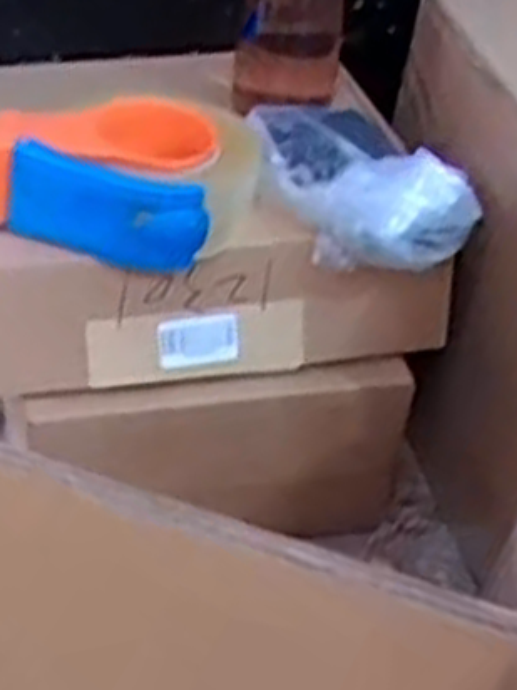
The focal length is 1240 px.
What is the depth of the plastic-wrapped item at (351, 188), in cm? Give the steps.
Edge pixels: (248, 115), (480, 219)
Real span ≈ 16.3 cm
Span in the image = √((480 - 248)² + (219 - 115)²) = 254 px
Distance from the camera = focal length · real span / span in the image = 1240 · 16.3 / 254 = 79.6 cm
